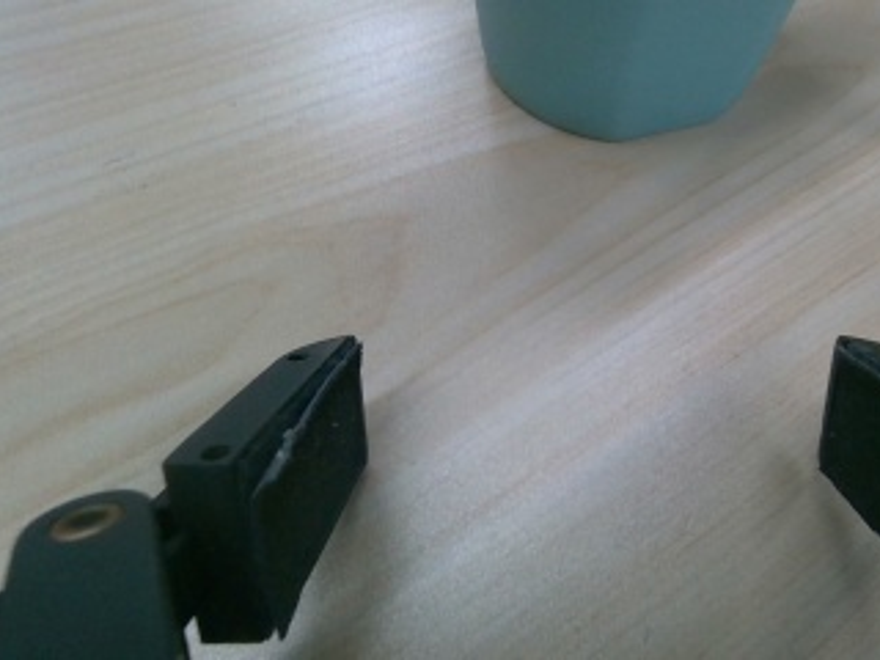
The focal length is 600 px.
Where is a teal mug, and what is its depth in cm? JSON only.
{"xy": [633, 61], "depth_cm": 12.3}
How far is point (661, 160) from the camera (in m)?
0.142
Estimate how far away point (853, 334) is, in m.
0.122
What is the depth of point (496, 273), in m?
0.125
